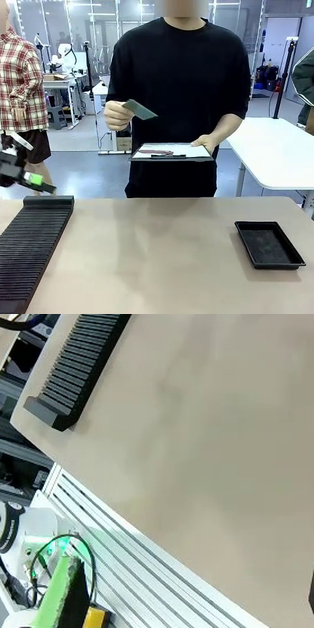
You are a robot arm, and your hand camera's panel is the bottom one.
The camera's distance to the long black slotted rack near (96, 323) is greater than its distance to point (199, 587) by 14.2 centimetres.
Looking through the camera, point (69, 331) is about 96.0 centimetres away.
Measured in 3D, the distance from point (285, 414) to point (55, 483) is 76.5 centimetres.
